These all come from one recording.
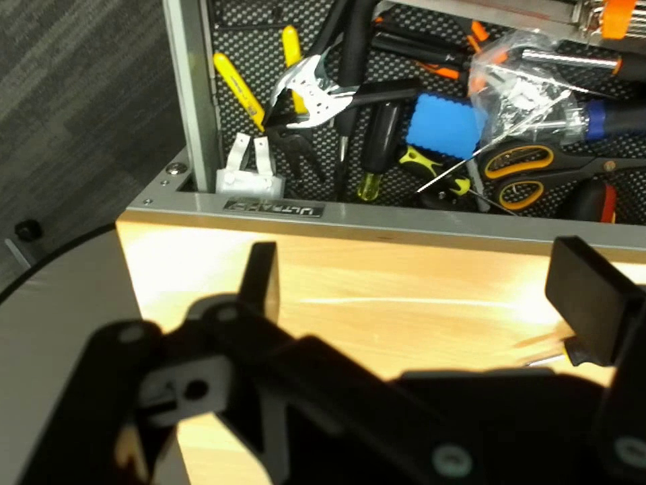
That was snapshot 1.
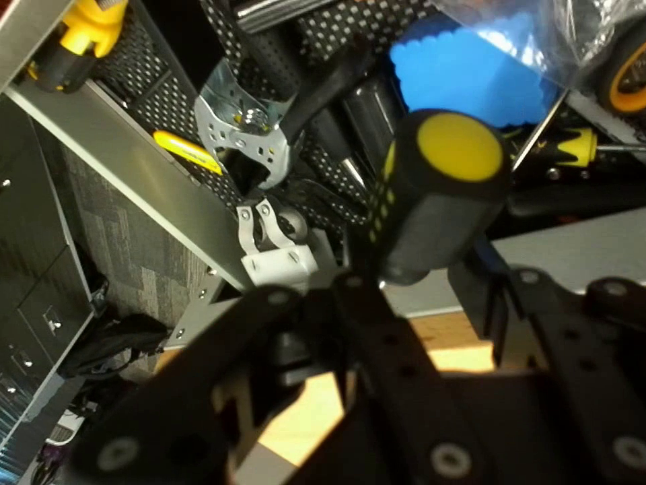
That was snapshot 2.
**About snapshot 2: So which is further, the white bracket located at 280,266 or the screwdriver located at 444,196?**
My answer is the white bracket.

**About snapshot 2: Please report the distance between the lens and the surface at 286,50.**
10.9 in, roughly.

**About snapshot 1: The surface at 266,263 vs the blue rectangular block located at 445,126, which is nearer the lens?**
The surface at 266,263 is nearer the lens.

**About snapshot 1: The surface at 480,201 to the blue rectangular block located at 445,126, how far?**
Around 4.3 in, point to point.

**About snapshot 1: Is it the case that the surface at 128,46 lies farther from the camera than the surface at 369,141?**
yes

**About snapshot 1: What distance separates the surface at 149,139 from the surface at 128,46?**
I get 11.0 in.

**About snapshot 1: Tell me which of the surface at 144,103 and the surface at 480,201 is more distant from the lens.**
That's the surface at 144,103.

